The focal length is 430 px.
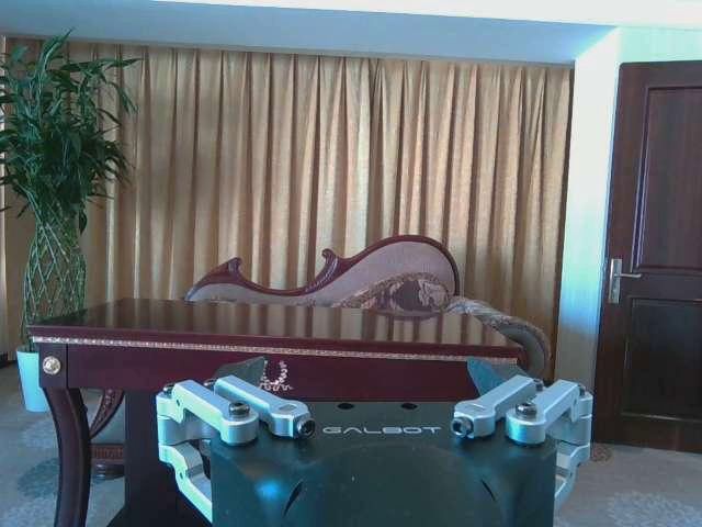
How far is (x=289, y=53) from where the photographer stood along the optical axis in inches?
121.22

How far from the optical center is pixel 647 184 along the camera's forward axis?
2.233 m

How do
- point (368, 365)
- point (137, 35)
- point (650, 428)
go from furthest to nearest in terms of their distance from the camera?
point (137, 35), point (650, 428), point (368, 365)

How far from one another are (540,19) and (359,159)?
1.369 m

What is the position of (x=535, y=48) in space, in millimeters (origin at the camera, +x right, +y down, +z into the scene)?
(1199, -1377, 2698)

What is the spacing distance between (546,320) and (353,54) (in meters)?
2.414

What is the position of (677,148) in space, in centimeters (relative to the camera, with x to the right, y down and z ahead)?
(171.1, -60.8, 220.3)

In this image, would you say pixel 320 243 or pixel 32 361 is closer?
pixel 32 361

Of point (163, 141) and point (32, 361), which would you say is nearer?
point (32, 361)

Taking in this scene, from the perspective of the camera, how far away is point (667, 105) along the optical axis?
7.241 feet

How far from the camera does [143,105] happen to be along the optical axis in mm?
3092

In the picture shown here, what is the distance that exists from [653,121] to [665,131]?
7.9cm

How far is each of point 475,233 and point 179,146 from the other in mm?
2274

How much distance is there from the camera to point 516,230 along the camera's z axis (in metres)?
3.210

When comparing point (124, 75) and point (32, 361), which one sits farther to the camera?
point (124, 75)

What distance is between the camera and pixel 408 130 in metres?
3.164

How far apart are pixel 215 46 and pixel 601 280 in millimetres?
2899

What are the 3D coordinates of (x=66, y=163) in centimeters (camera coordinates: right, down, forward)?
(-156.2, -57.6, 237.6)

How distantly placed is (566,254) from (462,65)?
1559 millimetres

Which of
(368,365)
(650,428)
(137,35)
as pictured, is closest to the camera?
(368,365)

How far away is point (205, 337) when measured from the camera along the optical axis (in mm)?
1021

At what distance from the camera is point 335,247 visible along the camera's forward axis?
3149 millimetres

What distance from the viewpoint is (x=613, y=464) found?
2.055m
